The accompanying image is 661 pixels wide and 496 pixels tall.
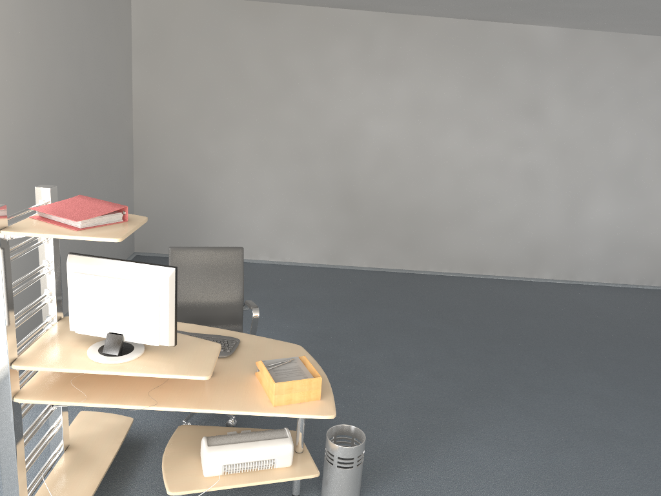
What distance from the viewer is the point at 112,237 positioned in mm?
2279

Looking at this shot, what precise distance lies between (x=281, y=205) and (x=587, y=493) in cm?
459

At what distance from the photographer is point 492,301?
6.33m

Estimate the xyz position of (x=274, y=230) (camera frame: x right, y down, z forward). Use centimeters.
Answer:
(-68, -22, 698)

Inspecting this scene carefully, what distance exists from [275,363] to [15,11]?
307 centimetres

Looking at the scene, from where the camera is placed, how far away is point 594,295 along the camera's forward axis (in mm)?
6835

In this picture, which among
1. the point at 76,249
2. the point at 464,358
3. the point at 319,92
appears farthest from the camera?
the point at 319,92

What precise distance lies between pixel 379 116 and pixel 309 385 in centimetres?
464

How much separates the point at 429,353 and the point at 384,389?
2.68ft

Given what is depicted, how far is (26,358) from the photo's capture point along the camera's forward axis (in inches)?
97.7

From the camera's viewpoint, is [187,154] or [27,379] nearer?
[27,379]

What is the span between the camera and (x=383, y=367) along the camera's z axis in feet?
15.1

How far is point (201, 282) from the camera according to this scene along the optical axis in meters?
3.75

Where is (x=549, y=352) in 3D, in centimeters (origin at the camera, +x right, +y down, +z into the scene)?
(196, 94, 514)

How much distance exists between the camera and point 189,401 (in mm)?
2540

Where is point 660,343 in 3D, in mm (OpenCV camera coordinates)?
(3184, 926, 5531)

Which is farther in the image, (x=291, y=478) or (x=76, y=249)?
(x=76, y=249)

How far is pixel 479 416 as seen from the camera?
13.1ft

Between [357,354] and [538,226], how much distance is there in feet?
11.3

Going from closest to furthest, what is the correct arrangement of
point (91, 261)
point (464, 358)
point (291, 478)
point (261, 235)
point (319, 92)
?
point (91, 261) < point (291, 478) < point (464, 358) < point (319, 92) < point (261, 235)

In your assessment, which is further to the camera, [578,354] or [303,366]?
[578,354]

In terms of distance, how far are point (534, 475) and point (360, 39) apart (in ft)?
15.9

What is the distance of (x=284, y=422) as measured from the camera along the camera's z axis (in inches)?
147
